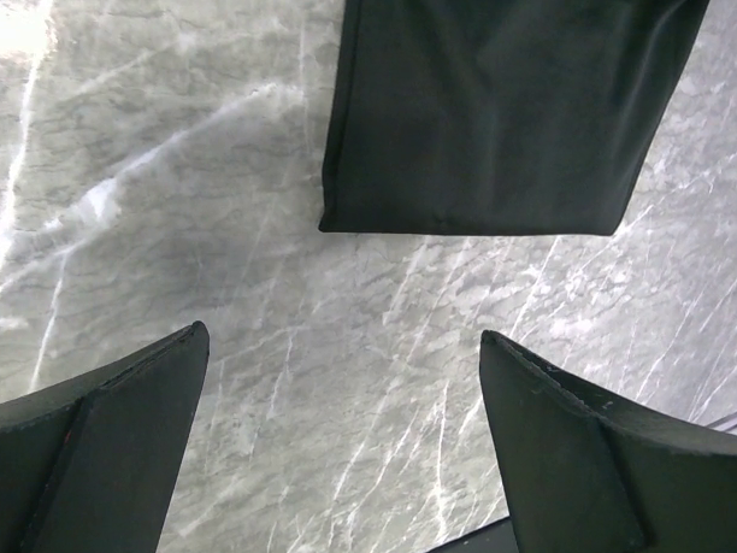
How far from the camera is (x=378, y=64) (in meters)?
0.210

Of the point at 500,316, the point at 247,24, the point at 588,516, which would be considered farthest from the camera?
the point at 500,316

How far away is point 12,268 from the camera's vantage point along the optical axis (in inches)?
6.51

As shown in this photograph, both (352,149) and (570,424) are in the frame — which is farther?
(352,149)

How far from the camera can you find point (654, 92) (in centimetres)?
29.6

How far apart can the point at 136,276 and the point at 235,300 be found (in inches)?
1.69

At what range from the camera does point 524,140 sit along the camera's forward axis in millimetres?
257

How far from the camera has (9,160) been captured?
0.511 feet

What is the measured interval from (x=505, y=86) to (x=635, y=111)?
10.8cm

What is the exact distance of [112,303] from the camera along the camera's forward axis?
18.6cm

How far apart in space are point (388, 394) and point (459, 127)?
0.155 m

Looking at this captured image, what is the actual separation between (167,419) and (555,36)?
0.840ft

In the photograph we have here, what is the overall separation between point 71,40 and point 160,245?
0.076 m

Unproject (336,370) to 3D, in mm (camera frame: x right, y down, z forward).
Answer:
(-17, 51, 254)

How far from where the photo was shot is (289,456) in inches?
10.09

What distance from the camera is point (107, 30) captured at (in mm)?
159

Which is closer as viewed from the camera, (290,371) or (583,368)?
(290,371)

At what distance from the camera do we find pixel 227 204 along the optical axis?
0.649ft

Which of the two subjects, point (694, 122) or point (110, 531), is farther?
point (694, 122)

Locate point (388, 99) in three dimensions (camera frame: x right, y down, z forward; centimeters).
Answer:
(0.9, -8.1, 21.5)

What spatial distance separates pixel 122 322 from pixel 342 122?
0.127m

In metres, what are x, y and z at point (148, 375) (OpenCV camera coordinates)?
(-0.051, 0.023, 0.108)

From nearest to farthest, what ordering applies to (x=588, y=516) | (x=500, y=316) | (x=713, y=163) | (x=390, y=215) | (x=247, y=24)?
(x=588, y=516) → (x=247, y=24) → (x=390, y=215) → (x=500, y=316) → (x=713, y=163)
